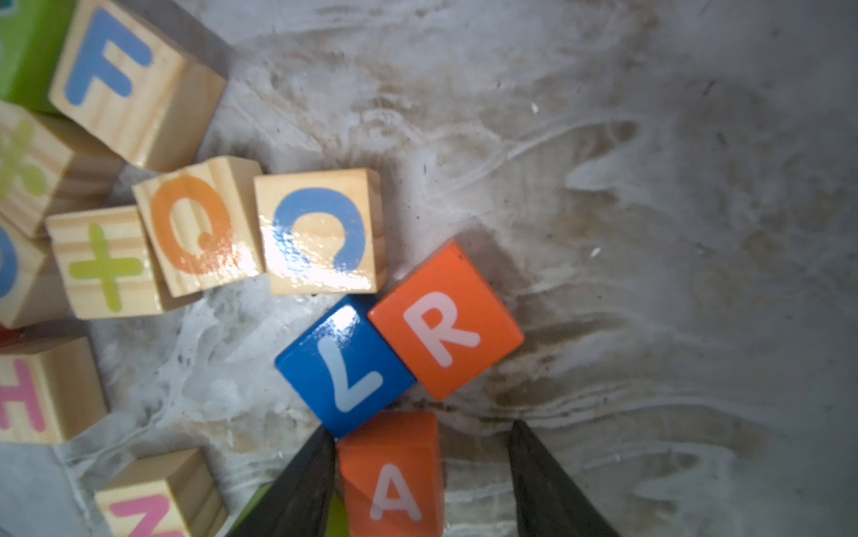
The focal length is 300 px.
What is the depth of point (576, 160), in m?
0.080
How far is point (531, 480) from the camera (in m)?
0.077
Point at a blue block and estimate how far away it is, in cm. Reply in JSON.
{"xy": [344, 370], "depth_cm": 8.2}
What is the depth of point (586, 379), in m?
0.091
